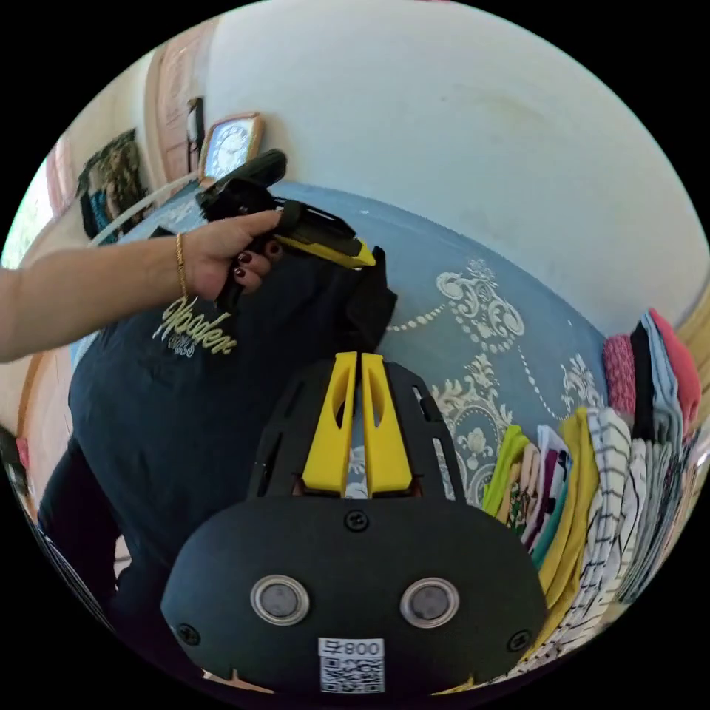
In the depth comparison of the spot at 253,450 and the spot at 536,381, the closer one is the spot at 253,450.
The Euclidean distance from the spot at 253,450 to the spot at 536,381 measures 55.4 cm.
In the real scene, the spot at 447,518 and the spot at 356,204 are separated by 81.5 cm, point to point.
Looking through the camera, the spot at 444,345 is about 36.4 cm away.
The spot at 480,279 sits 49.4 cm from the camera.
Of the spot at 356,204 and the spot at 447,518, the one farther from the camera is the spot at 356,204.
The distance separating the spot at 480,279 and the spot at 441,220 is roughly 32.1 cm.
